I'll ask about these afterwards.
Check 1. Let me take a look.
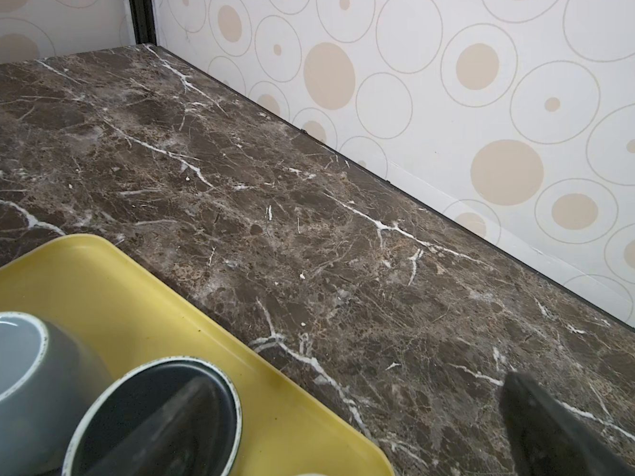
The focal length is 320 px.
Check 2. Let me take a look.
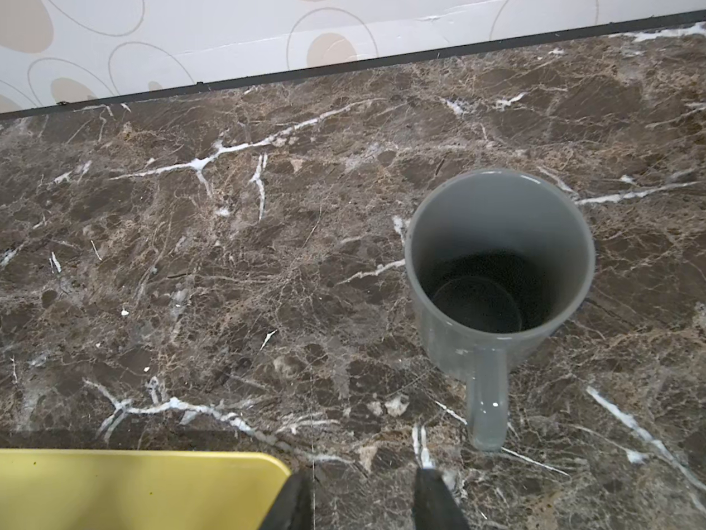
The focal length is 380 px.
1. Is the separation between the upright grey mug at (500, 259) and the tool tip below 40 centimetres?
Yes
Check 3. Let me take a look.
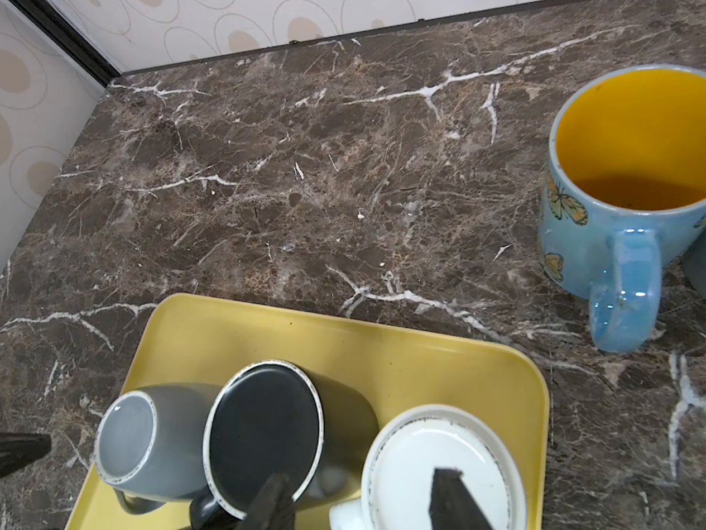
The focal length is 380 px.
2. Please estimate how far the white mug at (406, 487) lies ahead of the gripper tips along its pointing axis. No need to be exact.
Estimated 6 centimetres.
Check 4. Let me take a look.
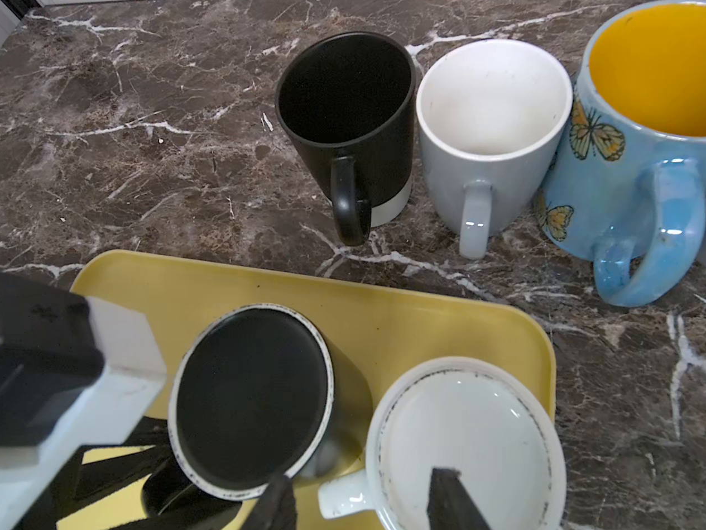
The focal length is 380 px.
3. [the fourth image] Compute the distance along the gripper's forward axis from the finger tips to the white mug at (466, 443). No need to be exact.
5 centimetres.
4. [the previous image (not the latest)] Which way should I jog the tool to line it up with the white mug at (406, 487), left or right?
Should be right.
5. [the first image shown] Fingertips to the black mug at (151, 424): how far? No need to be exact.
About 5 centimetres from the black mug at (151, 424).
